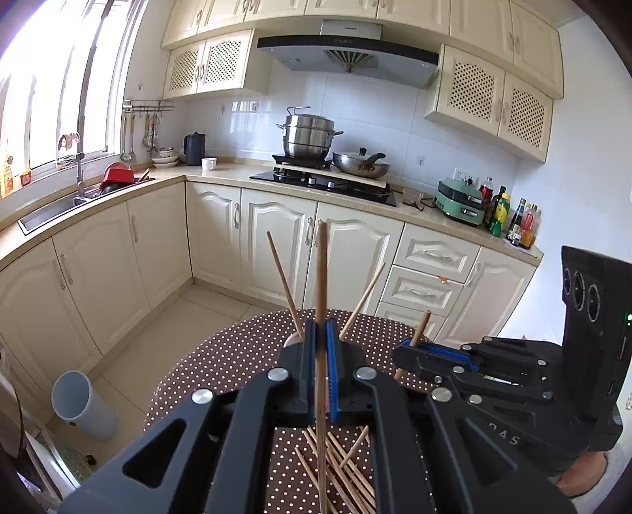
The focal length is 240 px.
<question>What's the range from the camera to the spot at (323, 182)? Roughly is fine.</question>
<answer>around 118 centimetres</answer>
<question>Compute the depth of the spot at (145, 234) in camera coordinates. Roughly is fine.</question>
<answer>around 102 centimetres</answer>
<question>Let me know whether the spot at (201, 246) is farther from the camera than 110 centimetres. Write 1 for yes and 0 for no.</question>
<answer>1</answer>
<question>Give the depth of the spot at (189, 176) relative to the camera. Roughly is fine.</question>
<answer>around 119 centimetres</answer>
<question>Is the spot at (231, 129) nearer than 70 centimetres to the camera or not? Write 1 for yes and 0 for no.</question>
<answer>0</answer>
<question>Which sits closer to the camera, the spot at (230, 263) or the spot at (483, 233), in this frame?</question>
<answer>the spot at (483, 233)</answer>
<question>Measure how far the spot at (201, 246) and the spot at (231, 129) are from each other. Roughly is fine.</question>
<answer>around 93 centimetres</answer>
